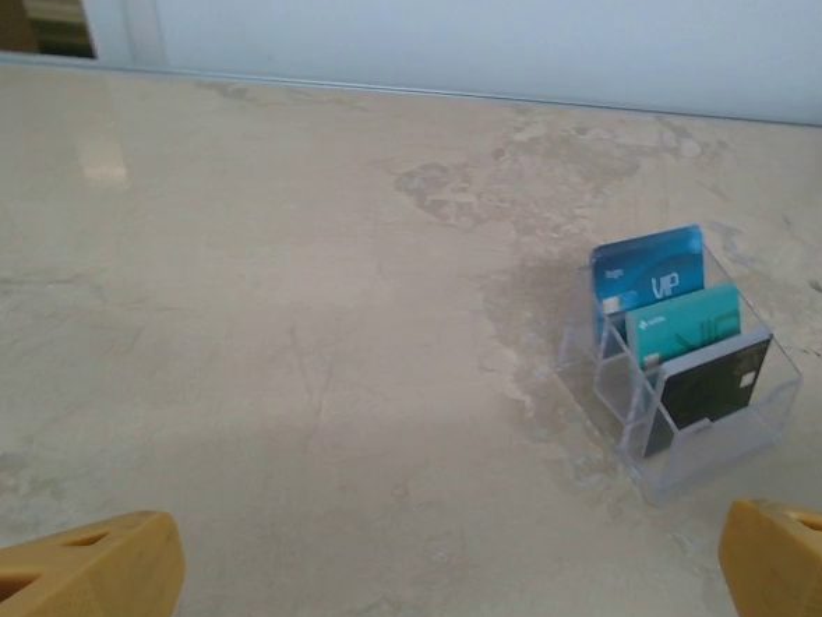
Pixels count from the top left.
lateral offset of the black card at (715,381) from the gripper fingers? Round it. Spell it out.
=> fifteen centimetres to the right
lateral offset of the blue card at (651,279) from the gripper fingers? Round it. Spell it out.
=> twelve centimetres to the right
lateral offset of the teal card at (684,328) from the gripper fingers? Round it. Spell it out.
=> thirteen centimetres to the right
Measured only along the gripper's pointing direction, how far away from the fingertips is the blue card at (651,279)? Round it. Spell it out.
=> twenty-two centimetres
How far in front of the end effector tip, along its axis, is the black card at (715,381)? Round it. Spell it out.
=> eighteen centimetres
